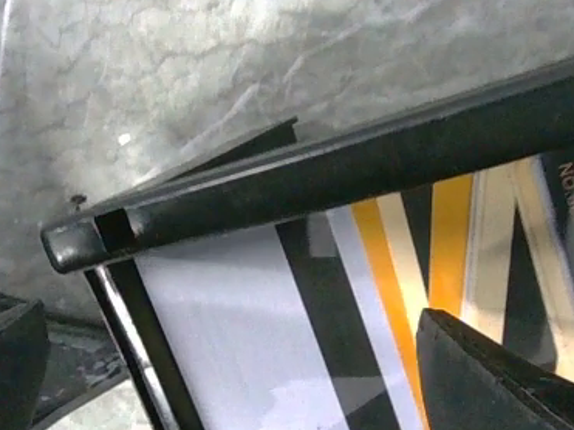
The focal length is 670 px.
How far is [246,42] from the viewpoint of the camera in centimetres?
17.7

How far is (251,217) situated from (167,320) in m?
0.074

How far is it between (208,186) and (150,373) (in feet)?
0.269

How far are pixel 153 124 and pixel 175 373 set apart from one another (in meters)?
0.072

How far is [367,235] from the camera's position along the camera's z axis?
0.543 feet

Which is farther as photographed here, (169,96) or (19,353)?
(169,96)

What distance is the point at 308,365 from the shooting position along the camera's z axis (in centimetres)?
17.2

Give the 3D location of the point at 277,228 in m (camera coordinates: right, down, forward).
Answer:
(-0.003, 0.003, 0.164)

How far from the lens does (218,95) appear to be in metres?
0.184

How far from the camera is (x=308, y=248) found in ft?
0.545

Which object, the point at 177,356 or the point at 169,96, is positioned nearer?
the point at 177,356

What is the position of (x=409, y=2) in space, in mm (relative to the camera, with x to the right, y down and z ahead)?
(28, -50, 160)

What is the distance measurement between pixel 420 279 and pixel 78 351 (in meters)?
0.107

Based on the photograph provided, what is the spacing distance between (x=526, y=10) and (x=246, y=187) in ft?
0.290

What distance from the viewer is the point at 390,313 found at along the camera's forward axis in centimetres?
17.0

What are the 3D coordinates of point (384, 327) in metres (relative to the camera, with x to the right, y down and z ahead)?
(0.024, 0.028, 0.171)

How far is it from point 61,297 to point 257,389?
9.2cm

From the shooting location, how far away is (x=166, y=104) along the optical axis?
0.191 meters

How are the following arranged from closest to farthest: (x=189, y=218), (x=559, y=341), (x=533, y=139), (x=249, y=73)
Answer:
1. (x=533, y=139)
2. (x=189, y=218)
3. (x=559, y=341)
4. (x=249, y=73)

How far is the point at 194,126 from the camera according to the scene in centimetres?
19.0

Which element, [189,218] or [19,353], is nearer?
[189,218]

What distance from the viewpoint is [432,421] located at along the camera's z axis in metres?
0.138

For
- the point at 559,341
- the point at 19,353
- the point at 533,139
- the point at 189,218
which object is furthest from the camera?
the point at 559,341
